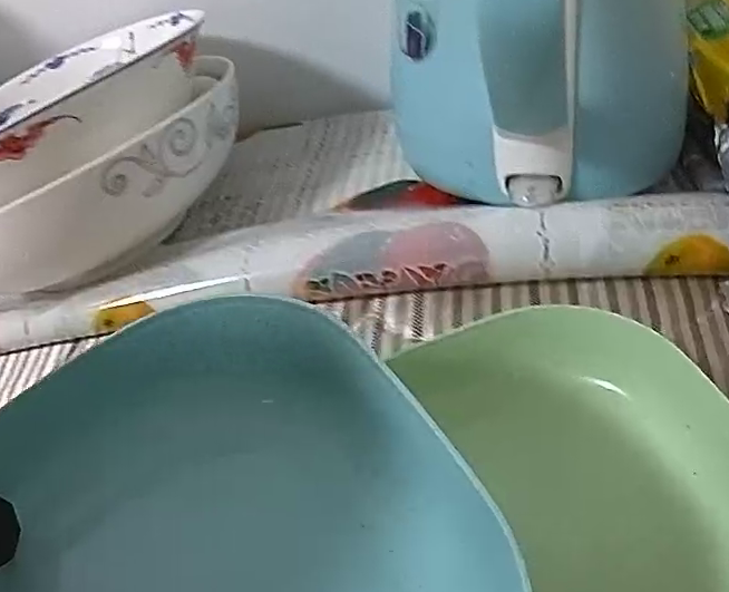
How much more depth does the spot at pixel (260, 102) have than the spot at pixel (455, 297)?
=> Around 169mm deeper.
When you look at this photo, can you tell me which of the two, the spot at pixel (445, 415) or the spot at pixel (342, 356), is positioned farther away from the camera that took it?
=> I think the spot at pixel (445, 415).
Looking at this photo, what's the depth of the spot at pixel (29, 515)?
=> Estimated at 162mm.
Identify the one closer to the camera: the spot at pixel (317, 114) or the spot at pixel (73, 318).
=> Closer: the spot at pixel (73, 318)
What's the 3D distance the spot at pixel (445, 415) to the spot at pixel (342, 356)?
=> 85mm
Between the spot at pixel (73, 318) and the spot at pixel (29, 515), what's the distance?
=> About 168mm, straight-line.
